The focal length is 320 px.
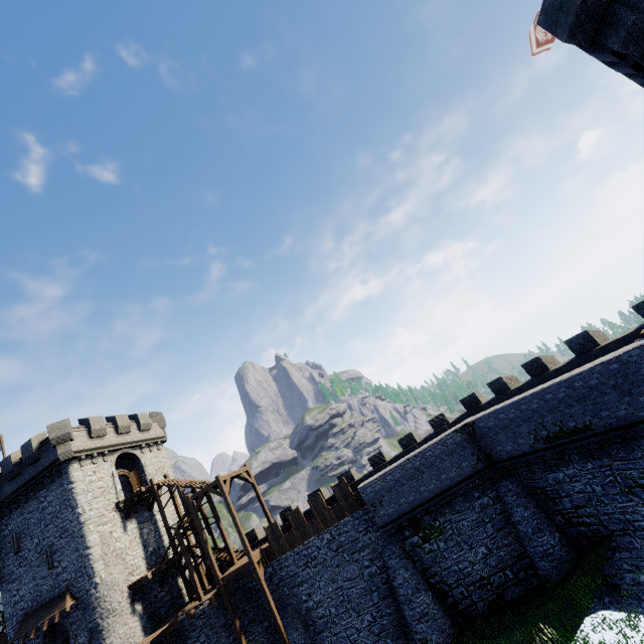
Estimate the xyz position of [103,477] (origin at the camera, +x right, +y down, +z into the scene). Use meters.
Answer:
(-18.53, 13.16, 27.27)

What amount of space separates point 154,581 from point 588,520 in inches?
1188

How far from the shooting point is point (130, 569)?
977 inches

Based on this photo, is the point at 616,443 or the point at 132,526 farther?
the point at 132,526

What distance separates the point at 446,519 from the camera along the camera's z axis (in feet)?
65.4

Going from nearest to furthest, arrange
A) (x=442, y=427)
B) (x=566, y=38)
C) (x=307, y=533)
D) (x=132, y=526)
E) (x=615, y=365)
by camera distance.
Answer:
(x=566, y=38)
(x=615, y=365)
(x=307, y=533)
(x=442, y=427)
(x=132, y=526)

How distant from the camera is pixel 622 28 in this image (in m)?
8.50

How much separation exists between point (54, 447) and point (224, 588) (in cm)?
1719

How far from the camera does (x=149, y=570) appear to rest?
25953 millimetres

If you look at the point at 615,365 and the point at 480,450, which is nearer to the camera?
the point at 615,365

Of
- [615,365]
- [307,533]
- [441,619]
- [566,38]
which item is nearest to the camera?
[566,38]

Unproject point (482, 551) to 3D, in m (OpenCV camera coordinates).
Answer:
(9.49, 13.60, 19.05)

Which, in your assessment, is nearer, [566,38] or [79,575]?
[566,38]

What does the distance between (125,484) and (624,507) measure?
3965 cm

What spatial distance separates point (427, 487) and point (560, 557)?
6964 mm

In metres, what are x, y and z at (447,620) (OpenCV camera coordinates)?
(7.08, 16.87, 18.20)

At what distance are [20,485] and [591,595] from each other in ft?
124

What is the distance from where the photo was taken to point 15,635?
23281 mm

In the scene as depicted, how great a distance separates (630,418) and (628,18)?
13.8m

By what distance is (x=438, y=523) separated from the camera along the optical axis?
65.7ft

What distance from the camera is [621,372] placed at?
13.3m

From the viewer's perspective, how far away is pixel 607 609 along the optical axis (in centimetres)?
1497

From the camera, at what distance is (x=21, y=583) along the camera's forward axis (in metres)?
24.8
